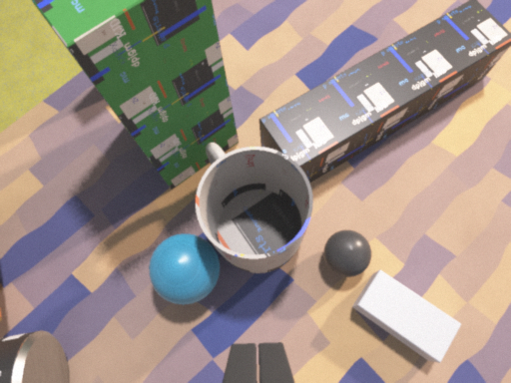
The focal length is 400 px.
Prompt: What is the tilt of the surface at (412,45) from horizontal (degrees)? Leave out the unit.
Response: 0

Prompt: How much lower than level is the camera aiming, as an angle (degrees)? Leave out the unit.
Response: 71

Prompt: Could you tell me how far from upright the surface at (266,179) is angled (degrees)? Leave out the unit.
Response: 2

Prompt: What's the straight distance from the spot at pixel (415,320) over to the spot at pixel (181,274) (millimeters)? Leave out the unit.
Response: 186

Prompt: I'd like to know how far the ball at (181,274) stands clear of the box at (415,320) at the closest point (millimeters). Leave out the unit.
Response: 115

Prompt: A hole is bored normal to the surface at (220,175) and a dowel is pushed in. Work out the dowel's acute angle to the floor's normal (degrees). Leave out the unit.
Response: 90

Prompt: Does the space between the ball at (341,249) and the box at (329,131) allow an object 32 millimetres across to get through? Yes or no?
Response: yes

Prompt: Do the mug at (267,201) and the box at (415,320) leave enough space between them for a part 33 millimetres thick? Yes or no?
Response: yes

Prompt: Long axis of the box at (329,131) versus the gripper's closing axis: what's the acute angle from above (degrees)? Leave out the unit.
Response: 30

